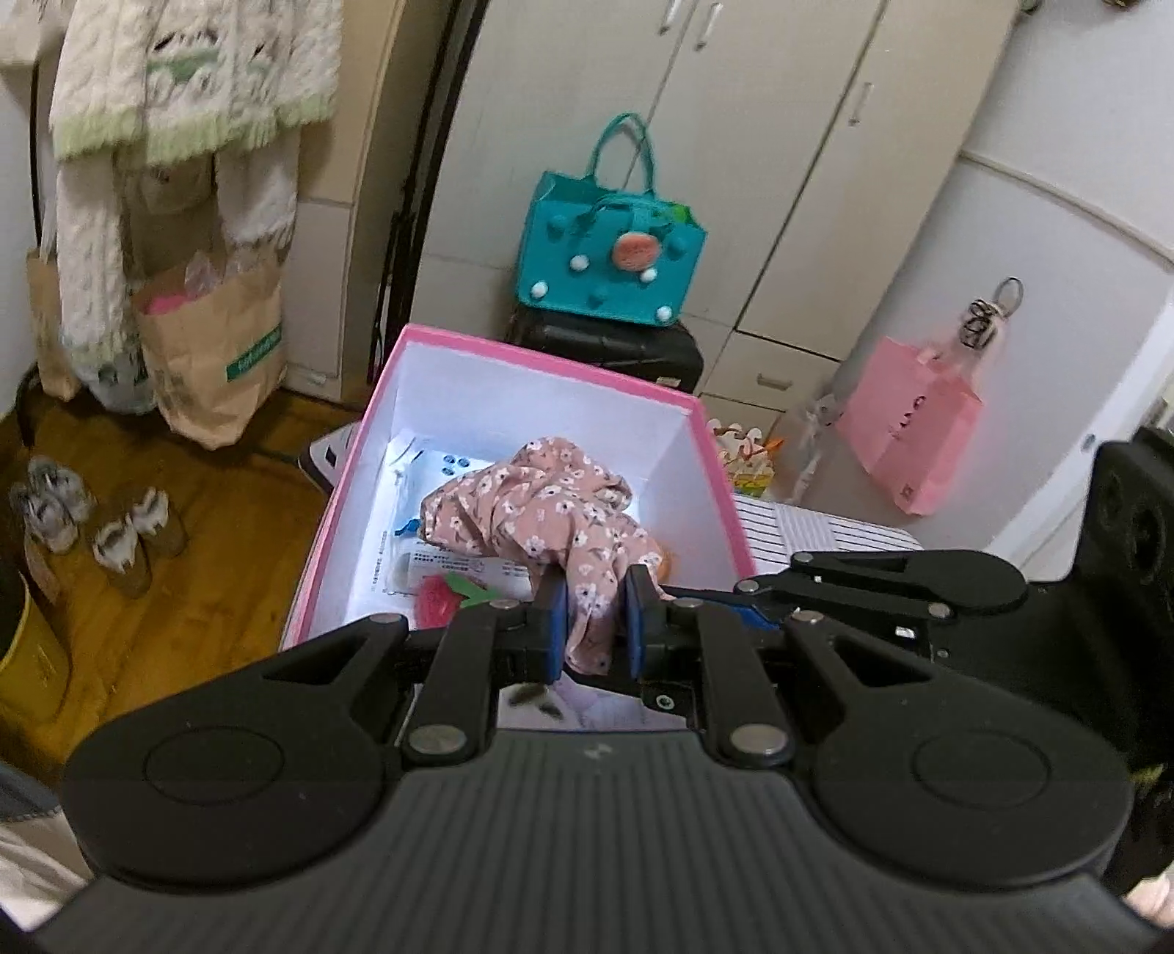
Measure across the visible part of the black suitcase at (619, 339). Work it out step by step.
Actual size ≈ 35.5 cm
Opposite edges: (515, 311), (703, 363)
Apparent size = √((703 − 515)² + (363 − 311)²) = 195 px
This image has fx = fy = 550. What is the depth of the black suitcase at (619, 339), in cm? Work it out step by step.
Depth = focal length × actual size / apparent size = 550 × 35.5 / 195 = 100.1 cm
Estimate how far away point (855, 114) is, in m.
0.869
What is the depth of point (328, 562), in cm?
20.8
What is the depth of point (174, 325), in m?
0.725
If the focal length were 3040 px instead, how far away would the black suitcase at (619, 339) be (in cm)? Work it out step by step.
Depth = focal length × actual size / apparent size = 3040 × 35.5 / 195 = 553.4 cm
